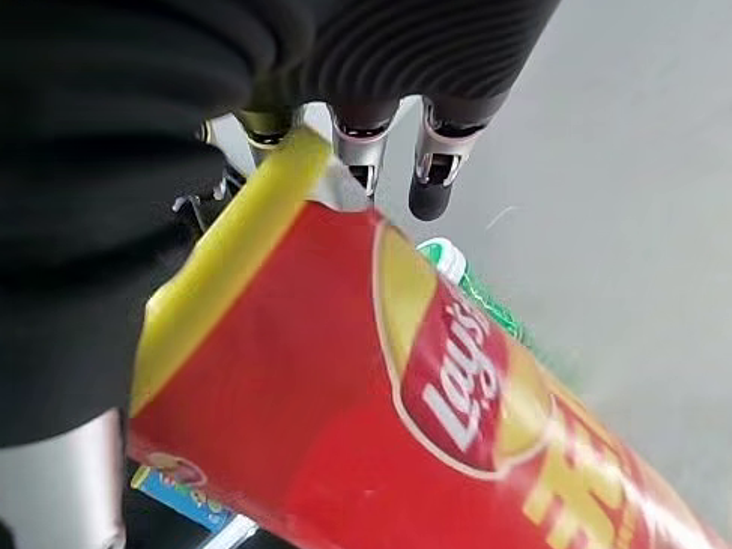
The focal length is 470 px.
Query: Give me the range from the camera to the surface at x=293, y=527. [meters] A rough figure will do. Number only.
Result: 0.09
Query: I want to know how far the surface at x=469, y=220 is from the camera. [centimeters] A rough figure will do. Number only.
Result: 53
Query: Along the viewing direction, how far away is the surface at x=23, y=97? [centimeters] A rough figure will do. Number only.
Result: 4
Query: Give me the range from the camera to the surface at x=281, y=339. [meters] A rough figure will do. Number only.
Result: 0.09
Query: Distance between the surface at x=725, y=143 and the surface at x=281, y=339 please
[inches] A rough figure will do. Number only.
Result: 16
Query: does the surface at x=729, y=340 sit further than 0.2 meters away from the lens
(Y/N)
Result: Y.
